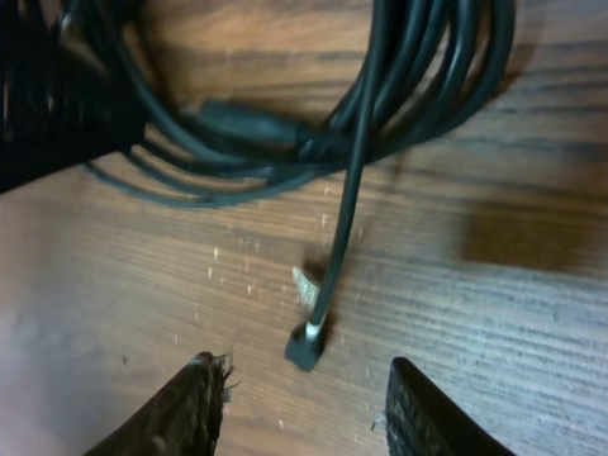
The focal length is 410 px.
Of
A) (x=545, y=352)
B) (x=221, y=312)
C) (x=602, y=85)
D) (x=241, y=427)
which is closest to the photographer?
(x=602, y=85)

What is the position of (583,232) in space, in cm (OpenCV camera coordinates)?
(6.7, 0.1, 9.7)

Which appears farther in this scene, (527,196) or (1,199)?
(1,199)

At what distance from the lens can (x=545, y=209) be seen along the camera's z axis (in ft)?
0.326

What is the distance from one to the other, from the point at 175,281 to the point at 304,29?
4.76 inches

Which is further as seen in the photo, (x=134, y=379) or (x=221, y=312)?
(x=134, y=379)

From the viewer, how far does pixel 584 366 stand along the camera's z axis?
0.106 m

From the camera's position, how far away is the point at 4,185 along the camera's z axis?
4.20 inches

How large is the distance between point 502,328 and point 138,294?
0.540 feet

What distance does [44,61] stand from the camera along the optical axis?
108 mm

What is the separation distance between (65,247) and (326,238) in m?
0.166

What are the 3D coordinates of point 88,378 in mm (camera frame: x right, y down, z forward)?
(-141, 98, 268)

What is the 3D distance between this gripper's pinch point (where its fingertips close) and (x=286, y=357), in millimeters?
69

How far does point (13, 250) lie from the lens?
26.3 cm

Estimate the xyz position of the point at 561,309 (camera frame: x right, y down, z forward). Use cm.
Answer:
(6.7, 2.1, 10.5)

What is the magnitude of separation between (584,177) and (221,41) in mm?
111

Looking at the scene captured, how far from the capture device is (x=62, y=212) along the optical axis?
21.7 centimetres

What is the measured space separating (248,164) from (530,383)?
10.7 cm

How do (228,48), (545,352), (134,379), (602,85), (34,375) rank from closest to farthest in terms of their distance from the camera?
(602,85)
(545,352)
(228,48)
(134,379)
(34,375)

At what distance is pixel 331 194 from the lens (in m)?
0.129

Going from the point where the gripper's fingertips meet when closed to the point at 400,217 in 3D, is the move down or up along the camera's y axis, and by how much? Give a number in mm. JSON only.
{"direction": "up", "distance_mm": 38}

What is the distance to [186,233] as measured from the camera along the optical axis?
171 mm

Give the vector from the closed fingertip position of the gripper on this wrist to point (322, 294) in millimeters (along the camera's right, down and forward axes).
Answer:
(5, -12, 44)

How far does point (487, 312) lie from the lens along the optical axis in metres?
0.115

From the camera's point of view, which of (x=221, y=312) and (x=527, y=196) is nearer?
(x=527, y=196)

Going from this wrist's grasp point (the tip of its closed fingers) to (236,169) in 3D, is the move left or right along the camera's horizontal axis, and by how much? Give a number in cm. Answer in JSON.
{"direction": "left", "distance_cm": 2.5}

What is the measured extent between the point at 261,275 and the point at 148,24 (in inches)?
3.89
